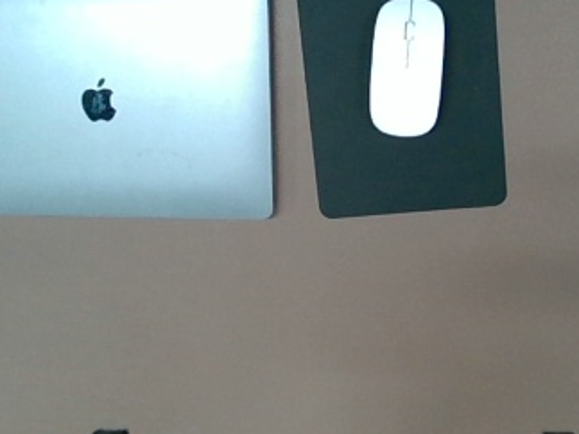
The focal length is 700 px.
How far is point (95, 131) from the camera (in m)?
0.606
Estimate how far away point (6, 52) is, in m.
0.598
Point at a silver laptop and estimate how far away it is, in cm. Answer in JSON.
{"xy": [95, 90], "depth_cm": 59.8}
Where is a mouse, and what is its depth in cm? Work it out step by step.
Pixel: (406, 72)
Edges: (371, 67), (443, 67)
Apparent size = 443 - 371 = 72 px
Actual size: about 5.9 cm
Distance from the camera = focal length * actual size / apparent size = 700 * 5.9 / 72 = 57.4 cm
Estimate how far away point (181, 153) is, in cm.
60.5
